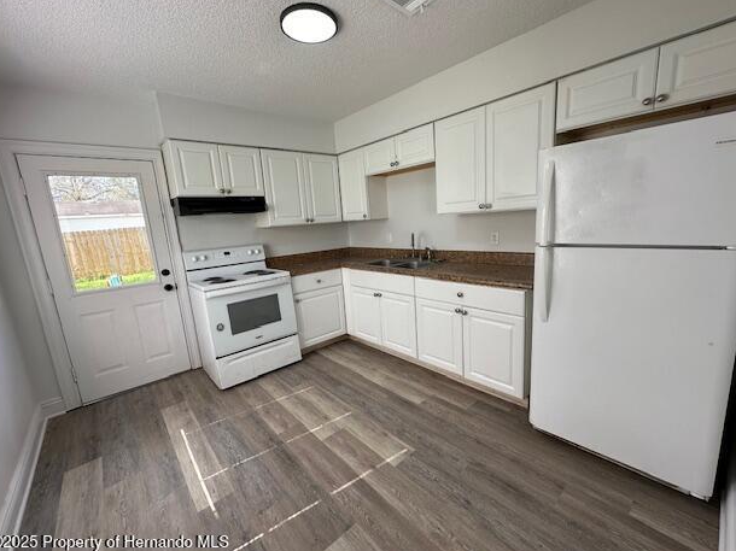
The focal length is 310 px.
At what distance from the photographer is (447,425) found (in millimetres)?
2032

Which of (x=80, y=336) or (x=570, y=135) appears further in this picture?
(x=80, y=336)

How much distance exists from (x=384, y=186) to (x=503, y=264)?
1.59 m

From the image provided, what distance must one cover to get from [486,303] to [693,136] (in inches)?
50.0

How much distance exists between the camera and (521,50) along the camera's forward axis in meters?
1.99

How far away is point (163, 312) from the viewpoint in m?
2.91

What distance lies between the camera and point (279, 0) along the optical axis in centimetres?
156

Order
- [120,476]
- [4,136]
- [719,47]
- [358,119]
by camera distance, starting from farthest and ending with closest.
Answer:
[358,119]
[4,136]
[120,476]
[719,47]

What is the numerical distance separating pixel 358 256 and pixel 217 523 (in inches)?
117

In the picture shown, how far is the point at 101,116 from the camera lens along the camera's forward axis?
252cm

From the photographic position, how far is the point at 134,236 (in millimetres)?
2722

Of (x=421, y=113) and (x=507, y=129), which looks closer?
(x=507, y=129)

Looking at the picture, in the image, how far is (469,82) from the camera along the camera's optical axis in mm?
2274

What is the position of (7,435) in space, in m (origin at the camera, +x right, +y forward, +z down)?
(-1.98, 1.73, 0.88)

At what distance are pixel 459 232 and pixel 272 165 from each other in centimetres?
193

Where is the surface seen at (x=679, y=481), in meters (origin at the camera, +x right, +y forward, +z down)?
(1.41, 1.39, 0.93)

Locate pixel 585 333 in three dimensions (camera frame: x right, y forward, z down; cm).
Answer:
(109, 155, 29)

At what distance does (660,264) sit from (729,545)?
3.49ft

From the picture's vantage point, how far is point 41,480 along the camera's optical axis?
1804mm

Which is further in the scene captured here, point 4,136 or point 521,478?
point 4,136

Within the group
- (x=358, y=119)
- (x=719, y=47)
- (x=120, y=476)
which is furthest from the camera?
(x=358, y=119)

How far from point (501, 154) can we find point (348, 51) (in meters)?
1.24

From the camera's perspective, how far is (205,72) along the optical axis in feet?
7.28
